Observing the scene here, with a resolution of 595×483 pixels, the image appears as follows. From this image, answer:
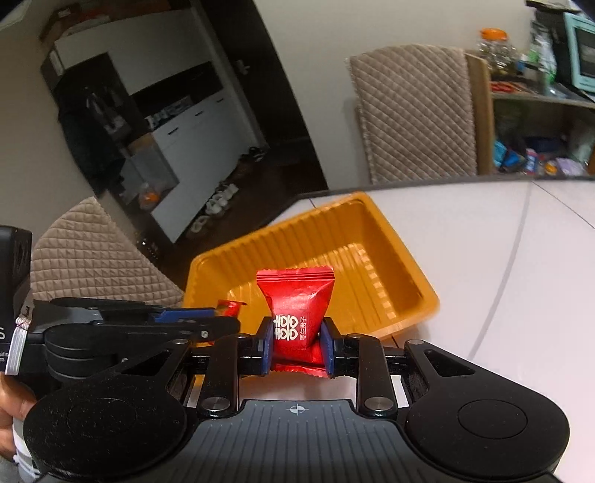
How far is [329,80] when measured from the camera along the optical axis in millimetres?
1055

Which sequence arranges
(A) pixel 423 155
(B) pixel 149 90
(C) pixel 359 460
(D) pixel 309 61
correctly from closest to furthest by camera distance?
(C) pixel 359 460 < (A) pixel 423 155 < (D) pixel 309 61 < (B) pixel 149 90

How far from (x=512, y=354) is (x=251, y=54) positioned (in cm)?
311.4

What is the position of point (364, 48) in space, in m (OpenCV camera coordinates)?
(0.278, -0.865, 0.889)

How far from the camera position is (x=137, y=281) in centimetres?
83.8

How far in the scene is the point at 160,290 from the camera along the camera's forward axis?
0.91m

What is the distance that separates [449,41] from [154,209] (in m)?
2.12

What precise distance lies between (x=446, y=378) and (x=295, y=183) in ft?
7.34

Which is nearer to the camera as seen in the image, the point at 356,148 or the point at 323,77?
the point at 323,77

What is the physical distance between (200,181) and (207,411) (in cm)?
251.4

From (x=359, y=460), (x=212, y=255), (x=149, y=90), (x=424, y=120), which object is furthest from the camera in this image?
(x=149, y=90)

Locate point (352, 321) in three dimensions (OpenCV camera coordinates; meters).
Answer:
(0.064, 0.075, 0.312)

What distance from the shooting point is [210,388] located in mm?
63

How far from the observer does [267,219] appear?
53.8 cm

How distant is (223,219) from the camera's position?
88.22 inches

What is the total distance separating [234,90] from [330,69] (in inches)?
81.08

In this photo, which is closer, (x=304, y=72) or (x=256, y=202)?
(x=304, y=72)

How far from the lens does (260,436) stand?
4.8 centimetres

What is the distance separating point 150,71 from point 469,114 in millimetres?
2313

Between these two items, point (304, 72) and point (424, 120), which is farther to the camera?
point (304, 72)

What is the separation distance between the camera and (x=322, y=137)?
129.5 centimetres

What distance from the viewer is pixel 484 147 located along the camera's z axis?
74.7cm

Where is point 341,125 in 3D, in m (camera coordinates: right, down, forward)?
(0.212, -0.629, 1.212)
